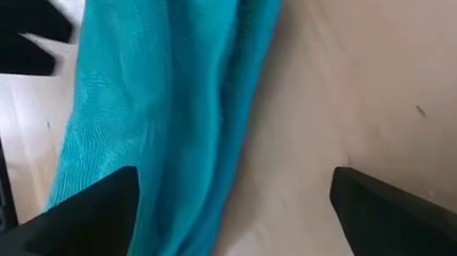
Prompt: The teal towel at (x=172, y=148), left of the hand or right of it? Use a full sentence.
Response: From the hand's current position, the teal towel at (x=172, y=148) is to the left.

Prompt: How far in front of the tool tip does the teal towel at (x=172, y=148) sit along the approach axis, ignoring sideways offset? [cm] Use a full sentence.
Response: The remaining forward travel before the fingers are even with the teal towel at (x=172, y=148) is 1.8 cm.

